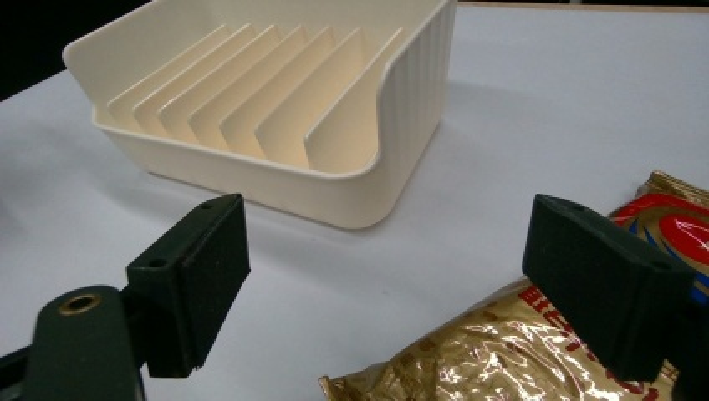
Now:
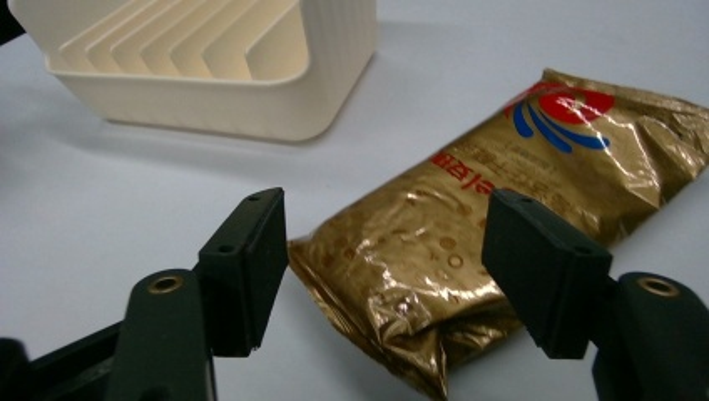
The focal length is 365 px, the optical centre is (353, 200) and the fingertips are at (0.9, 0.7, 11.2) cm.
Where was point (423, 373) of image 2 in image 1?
out of view
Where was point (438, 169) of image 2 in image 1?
[533, 313]
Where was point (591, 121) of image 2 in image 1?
out of view
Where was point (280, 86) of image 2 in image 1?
[340, 180]
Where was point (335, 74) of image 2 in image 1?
[401, 159]
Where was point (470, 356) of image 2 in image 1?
out of view
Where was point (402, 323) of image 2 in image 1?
out of view
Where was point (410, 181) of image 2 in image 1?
[496, 325]
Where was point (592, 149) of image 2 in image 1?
out of view
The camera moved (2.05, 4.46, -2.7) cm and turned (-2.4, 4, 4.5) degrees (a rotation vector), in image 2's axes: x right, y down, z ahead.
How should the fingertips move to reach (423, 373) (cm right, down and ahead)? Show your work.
In image 1: out of view, so can't triangulate
Depth ≈ 11.6 cm
Right of the camera = (x - centre x) × depth / focal length = (423 - 353) × 11.6 / 365 = 2.2 cm
Down from the camera = (y - centre y) × depth / focal length = (373 - 200) × 11.6 / 365 = 5.5 cm
From the fingertips = (right, down, depth) - fingertips = (2.2, 5.5, 11.6) - (0.9, 0.7, 11.2) = (1.3, 4.8, 0.4) cm
Between the fingers? no
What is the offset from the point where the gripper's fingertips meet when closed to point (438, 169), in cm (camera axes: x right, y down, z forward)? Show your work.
In image 1: (533, 313)
Lens distortion: small
With the camera's turn undone = (533, 313) rotated by (2.4, -4, -4.5) degrees = (508, 280)
Shift in y = 280 - 169 = 111 px
Pixels from centre = 280 - 200 = 80 px
Depth = (focal length × move down - pixels from centre × move ahead) / shift = (365 × 4.46 - 80 × (-2.7)) / 111 = (1627.9 - (-216)) / 111 = 1843.9 / 111 = 16.6 cm
Right of the camera = (x - centre x) × depth / focal length = (438 - 353) × 16.6 / 365 = 3.9 cm
Down from the camera = (y - centre y) × depth / focal length = (169 - 200) × 16.6 / 365 = -1.4 cm
From the fingertips = (right, down, depth) - fingertips = (3.9, -1.4, 16.6) - (0.9, 0.7, 11.2) = (3.0, -2.1, 5.4) cm
Between the fingers? no
